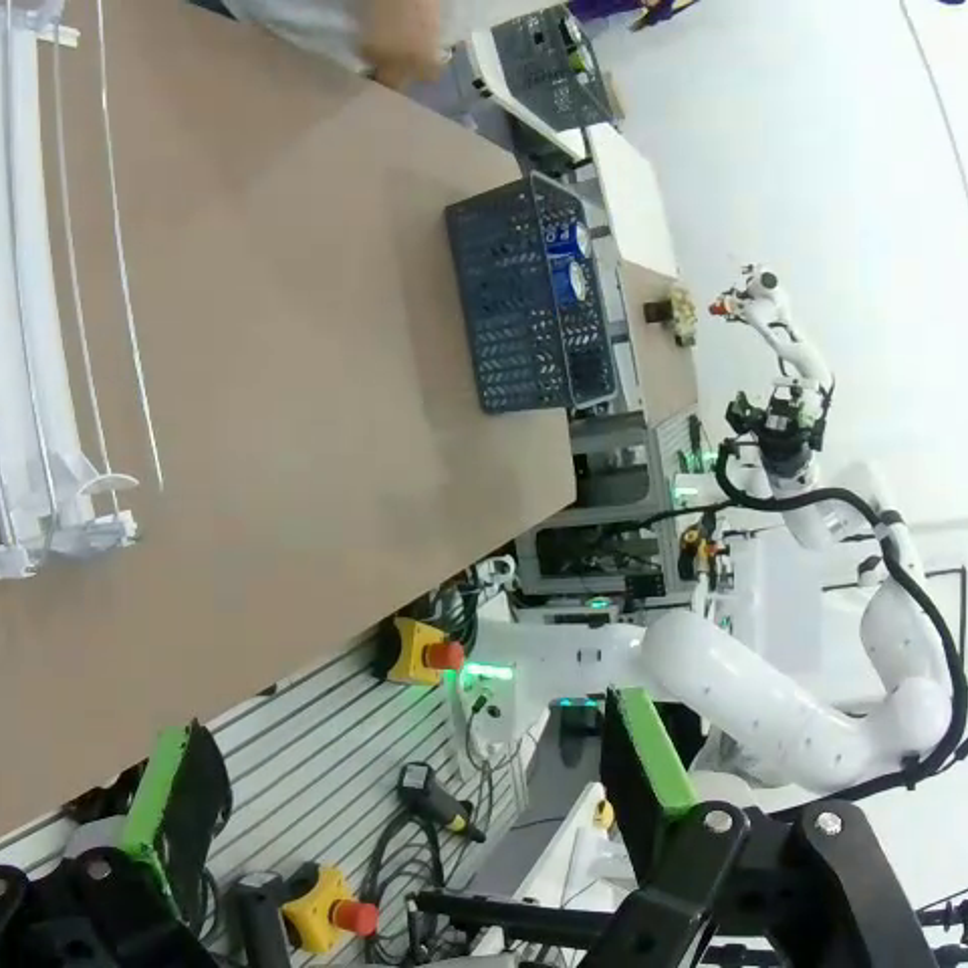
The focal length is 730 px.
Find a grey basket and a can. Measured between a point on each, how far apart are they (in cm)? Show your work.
Grey basket: pixel (543, 357), depth ≈ 86.2 cm
Can: pixel (569, 236), depth ≈ 94.2 cm
Offset across the image ≈ 19.9 cm
Depth offset = 94.2 − 86.2 = 8.0 cm
Total distance = √(offset across the image² + depth offset²) = √(19.9² + 8.0²) = 21.4 cm
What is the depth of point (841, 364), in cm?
307.2
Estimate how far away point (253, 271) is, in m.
0.590
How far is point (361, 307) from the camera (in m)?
0.721
